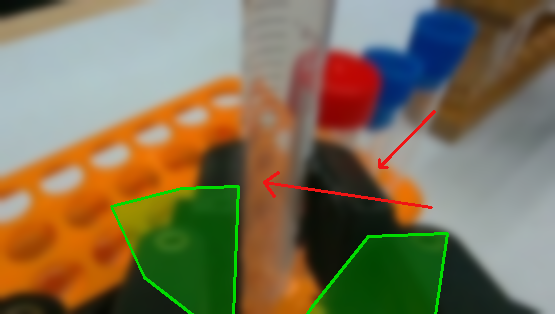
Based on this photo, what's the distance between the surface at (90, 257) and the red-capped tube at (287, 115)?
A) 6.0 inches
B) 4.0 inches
B)
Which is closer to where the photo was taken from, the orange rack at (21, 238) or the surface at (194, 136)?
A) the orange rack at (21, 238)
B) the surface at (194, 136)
A)
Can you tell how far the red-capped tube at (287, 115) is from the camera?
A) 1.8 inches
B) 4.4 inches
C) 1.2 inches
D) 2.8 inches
D)
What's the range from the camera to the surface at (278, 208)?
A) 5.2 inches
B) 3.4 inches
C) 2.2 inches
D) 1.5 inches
B)
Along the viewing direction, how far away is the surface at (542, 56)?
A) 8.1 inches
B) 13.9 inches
B)
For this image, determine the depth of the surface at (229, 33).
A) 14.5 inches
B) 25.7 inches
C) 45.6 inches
A)
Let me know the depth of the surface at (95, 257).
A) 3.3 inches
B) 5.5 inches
B)
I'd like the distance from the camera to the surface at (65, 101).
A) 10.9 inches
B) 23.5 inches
A)
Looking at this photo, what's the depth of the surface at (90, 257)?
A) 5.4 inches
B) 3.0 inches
A)
